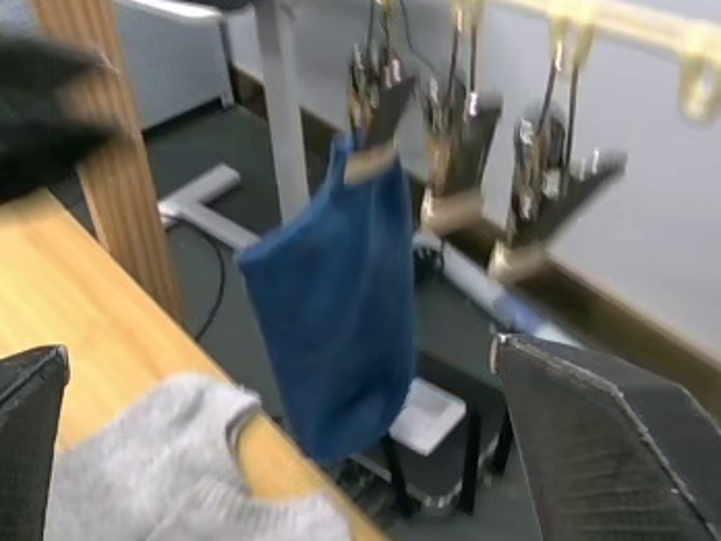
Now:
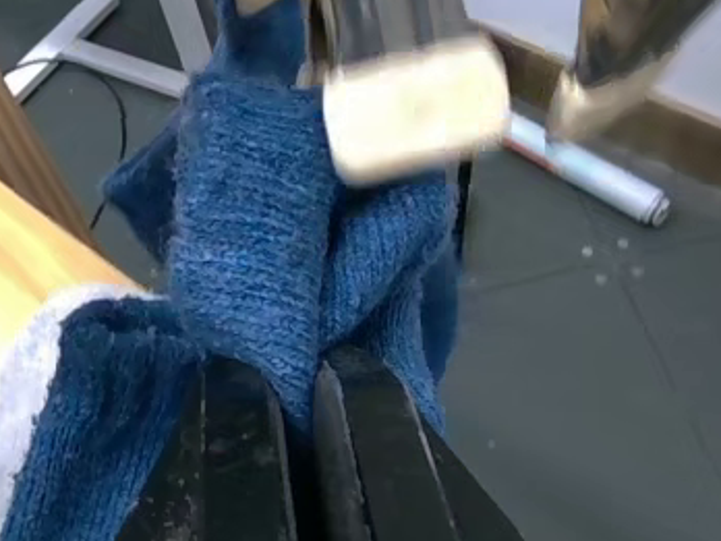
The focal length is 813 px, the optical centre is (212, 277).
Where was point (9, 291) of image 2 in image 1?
[134, 366]
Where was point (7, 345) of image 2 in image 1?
[126, 402]
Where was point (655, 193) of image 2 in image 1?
hidden
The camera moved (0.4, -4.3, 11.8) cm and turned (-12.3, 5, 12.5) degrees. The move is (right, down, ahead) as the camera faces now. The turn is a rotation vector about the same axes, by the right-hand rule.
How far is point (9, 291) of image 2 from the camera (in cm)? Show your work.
In image 1: (134, 366)
Lens distortion: small
Corrected for the turn = (134, 366) rotated by (12.3, -5, -12.5) degrees = (65, 215)
Disparity in y = 215 − 291 = -76 px
Pixels from centre = 215 − 277 = -62 px
Depth = (focal length × move down − pixels from centre × move ahead) / disparity = (813 × (-4.3) − (-62) × 11.8) / (-76) = (-3495.9 − (-731.6)) / (-76) = -2764.3 / (-76) = 36.4 cm
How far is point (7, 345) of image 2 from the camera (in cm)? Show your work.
In image 1: (126, 402)
Lens distortion: small
Corrected for the turn = (126, 402) rotated by (12.3, -5, -12.5) degrees = (65, 252)
Disparity in y = 252 − 345 = -93 px
Pixels from centre = 252 − 277 = -25 px
Depth = (focal length × move down − pixels from centre × move ahead) / disparity = (813 × (-4.3) − (-25) × 11.8) / (-93) = (-3495.9 − (-295)) / (-93) = -3200.9 / (-93) = 34.4 cm
